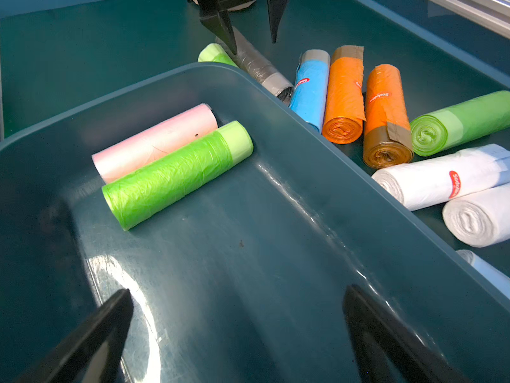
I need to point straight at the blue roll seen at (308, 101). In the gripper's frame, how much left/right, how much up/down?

It's 9.4 centimetres right and 5.2 centimetres up in the gripper's frame.

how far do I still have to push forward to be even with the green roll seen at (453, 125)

19.1 centimetres forward.

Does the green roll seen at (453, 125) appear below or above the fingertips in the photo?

In the photo, the green roll seen at (453, 125) is above the fingertips.

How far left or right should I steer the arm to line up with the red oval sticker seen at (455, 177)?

It's 22.4 centimetres right.

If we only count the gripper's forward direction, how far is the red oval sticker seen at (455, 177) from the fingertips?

Close to 13.6 centimetres.

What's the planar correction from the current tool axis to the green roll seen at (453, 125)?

You'd move 25.6 centimetres right and 3.1 centimetres up.

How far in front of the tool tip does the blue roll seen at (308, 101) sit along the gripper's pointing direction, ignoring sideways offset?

Something like 22.3 centimetres.

